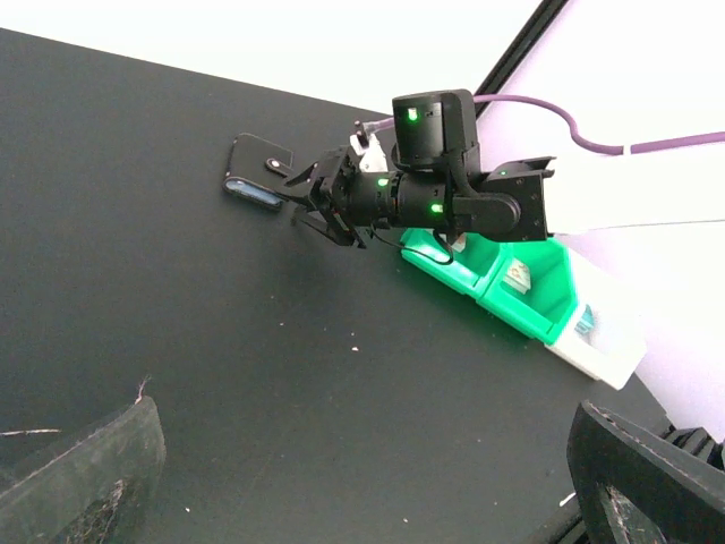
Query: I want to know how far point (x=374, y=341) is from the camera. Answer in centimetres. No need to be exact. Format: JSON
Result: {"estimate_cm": 47}
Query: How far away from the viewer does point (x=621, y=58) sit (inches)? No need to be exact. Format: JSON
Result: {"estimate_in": 30}
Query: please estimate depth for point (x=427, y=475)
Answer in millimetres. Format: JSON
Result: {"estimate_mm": 401}
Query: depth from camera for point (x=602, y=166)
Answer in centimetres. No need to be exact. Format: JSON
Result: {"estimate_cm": 34}
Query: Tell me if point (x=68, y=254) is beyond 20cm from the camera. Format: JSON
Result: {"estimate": true}
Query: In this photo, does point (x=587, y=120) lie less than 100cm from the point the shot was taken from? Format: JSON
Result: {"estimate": true}
